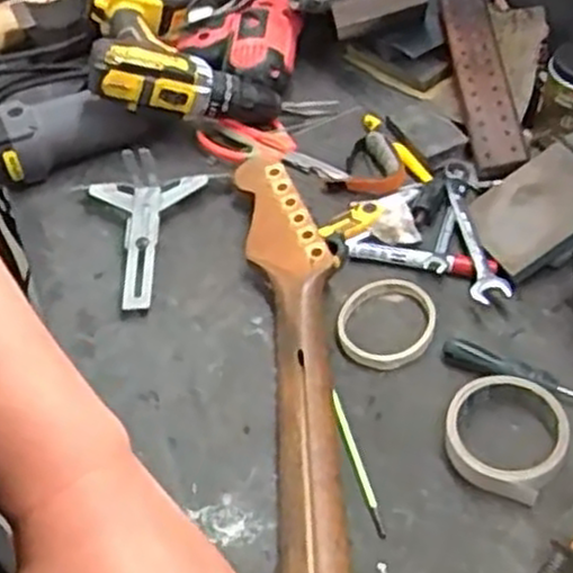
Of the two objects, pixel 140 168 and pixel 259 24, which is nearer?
pixel 140 168

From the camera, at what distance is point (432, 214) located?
784mm

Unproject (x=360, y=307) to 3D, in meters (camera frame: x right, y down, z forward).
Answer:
(0.065, 0.019, 0.730)

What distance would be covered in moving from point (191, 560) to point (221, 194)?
53.1 centimetres

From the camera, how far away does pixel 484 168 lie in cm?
80.4

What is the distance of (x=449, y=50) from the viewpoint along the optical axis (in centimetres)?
90.1

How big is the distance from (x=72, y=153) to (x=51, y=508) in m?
0.60

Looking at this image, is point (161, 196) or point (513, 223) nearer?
point (513, 223)

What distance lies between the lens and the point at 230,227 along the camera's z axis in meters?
0.82

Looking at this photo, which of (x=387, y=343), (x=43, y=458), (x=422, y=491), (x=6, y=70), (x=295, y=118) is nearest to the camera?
(x=43, y=458)

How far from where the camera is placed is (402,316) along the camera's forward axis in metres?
0.73

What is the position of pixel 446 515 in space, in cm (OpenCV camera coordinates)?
(11.6, 16.6, 60.0)

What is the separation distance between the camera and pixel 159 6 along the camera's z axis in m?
0.95

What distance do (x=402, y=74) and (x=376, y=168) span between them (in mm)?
154

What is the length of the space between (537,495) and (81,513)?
36.3 centimetres

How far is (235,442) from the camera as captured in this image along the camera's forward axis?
65.9cm

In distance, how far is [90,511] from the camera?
0.35m

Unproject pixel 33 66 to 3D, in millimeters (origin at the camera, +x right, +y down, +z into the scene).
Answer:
(-306, -265, 1028)

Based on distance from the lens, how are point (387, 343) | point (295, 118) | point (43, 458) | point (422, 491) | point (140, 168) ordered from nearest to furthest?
point (43, 458) < point (422, 491) < point (387, 343) < point (140, 168) < point (295, 118)

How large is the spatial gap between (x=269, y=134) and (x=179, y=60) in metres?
0.12

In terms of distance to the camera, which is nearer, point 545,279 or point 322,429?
point 322,429

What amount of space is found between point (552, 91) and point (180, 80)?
367 millimetres

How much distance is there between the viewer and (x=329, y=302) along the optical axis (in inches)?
29.22
